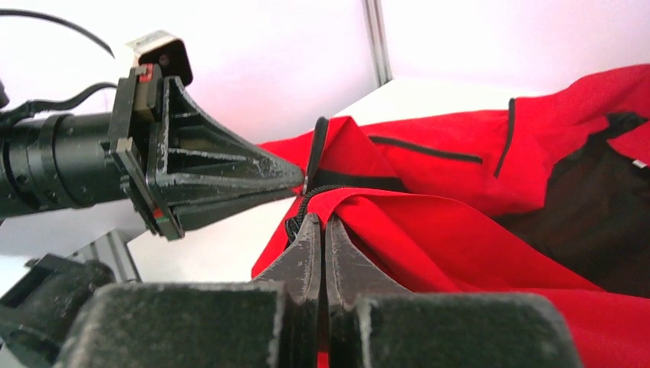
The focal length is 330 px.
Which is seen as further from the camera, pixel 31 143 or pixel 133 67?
pixel 133 67

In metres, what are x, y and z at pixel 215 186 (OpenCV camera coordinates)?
(-0.064, 0.001, 0.187)

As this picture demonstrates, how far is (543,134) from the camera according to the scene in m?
0.461

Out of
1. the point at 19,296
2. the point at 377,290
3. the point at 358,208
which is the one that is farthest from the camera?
the point at 19,296

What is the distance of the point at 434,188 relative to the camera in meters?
0.332

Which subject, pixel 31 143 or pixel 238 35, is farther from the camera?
pixel 238 35

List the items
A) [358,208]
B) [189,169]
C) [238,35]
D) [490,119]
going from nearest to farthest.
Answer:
1. [358,208]
2. [189,169]
3. [490,119]
4. [238,35]

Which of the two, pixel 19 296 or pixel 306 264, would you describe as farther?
pixel 19 296

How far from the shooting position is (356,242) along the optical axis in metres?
0.131

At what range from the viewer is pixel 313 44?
74.1 centimetres

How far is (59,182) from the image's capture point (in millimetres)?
183

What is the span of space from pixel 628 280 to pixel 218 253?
47.5 cm

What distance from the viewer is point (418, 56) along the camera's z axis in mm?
780

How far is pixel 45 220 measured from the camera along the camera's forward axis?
54.9cm

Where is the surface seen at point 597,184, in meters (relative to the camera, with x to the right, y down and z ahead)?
(0.327, 0.000, 0.397)

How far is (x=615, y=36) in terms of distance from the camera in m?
0.492

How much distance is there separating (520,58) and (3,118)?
2.348 ft

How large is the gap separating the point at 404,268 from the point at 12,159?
8.27 inches

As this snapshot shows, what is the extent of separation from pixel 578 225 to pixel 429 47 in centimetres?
52.3

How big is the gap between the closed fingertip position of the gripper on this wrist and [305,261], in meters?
0.059

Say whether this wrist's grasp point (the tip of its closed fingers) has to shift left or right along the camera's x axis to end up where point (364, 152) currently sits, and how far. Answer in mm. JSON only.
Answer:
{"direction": "right", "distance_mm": 26}

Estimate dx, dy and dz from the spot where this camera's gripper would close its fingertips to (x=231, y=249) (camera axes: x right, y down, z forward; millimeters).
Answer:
(-142, 80, 340)

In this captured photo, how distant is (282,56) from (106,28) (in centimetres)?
31.7

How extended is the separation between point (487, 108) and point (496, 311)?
2.202 feet

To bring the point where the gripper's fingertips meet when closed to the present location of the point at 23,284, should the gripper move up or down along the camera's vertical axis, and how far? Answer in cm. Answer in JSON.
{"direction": "down", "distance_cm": 7.1}

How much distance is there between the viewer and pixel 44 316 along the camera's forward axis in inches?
10.75

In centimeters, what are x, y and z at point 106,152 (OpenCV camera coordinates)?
(-11.5, -1.6, 17.1)
